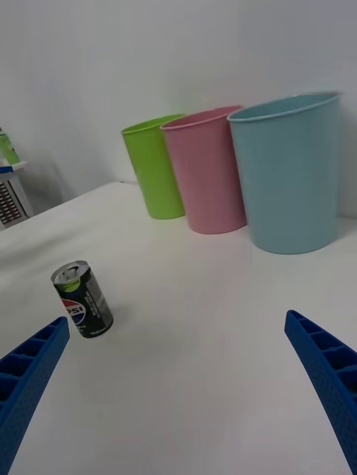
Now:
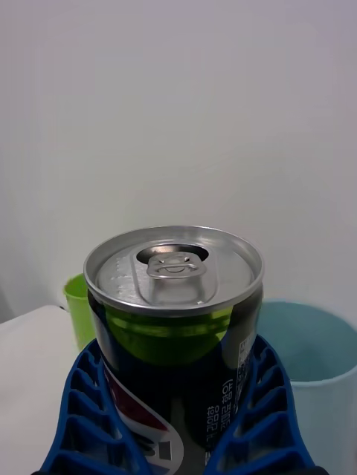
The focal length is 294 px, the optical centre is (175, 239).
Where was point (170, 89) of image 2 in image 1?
out of view
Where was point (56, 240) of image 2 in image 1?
[108, 118]
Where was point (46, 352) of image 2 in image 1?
[114, 204]
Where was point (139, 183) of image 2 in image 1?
[169, 31]
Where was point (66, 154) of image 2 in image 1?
[104, 25]
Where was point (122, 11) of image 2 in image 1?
out of view
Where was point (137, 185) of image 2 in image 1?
[167, 34]
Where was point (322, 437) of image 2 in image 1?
[303, 157]
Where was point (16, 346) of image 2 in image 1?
[92, 204]
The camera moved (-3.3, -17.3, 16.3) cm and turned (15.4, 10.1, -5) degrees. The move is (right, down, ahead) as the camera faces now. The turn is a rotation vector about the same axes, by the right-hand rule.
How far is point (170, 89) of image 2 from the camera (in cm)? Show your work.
Match in image 1: out of view, so can't triangulate
Estimated depth ≈ 46.5 cm
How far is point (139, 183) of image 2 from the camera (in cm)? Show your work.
Match in image 1: (169, 31)
Lens distortion: too large to triangulate
Estimated depth ≈ 56.6 cm
